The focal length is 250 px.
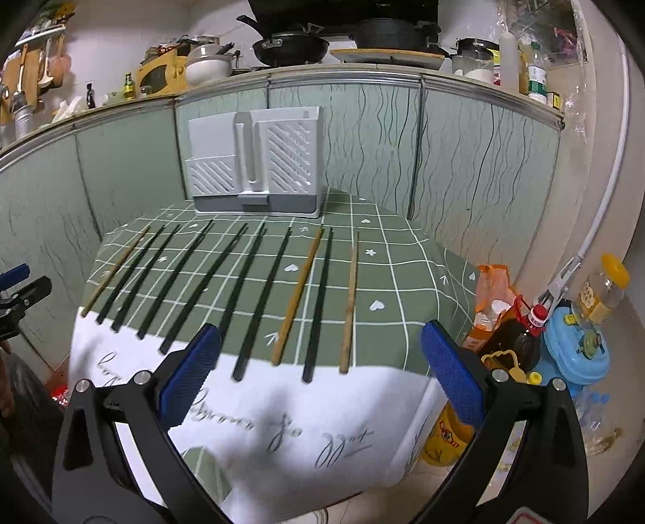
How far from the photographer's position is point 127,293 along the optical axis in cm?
24.4

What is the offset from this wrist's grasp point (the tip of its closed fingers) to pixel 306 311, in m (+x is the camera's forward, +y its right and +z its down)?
(0.110, -0.015, 0.016)

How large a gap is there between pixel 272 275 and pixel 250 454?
194 mm

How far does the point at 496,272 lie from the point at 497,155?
1.077 feet

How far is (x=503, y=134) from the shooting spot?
0.459 metres

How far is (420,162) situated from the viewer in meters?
0.591

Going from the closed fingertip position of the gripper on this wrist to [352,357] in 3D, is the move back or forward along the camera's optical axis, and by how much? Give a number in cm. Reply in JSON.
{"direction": "forward", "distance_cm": 6.5}

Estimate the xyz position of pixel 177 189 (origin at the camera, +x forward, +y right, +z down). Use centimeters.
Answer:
(90.6, -60.7, -29.1)

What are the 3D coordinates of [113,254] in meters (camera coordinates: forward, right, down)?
(0.311, -0.349, -0.005)

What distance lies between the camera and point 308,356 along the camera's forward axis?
0.197m

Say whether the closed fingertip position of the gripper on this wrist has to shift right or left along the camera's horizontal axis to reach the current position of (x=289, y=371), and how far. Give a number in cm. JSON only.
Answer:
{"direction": "left", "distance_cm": 2.6}

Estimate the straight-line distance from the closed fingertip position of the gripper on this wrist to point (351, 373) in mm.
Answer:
80

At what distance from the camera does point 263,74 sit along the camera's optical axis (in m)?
0.596

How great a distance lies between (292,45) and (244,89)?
0.977 feet

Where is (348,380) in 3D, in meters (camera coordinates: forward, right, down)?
(0.176, 0.022, 0.096)

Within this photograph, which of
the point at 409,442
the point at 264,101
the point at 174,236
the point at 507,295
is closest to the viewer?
the point at 409,442

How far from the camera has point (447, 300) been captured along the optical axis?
10.27 inches

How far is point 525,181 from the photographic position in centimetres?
49.5

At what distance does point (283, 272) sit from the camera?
28.8 cm

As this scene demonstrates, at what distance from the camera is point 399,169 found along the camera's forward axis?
63.4 centimetres

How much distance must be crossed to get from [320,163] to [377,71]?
1.289 ft

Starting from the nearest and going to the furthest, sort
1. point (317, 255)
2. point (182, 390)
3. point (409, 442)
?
point (182, 390), point (409, 442), point (317, 255)

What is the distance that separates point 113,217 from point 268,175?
0.683 meters

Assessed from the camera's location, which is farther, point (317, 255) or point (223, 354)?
point (317, 255)

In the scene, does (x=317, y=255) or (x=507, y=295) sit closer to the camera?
(x=317, y=255)

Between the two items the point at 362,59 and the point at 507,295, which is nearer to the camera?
the point at 507,295

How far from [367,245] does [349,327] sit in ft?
0.490
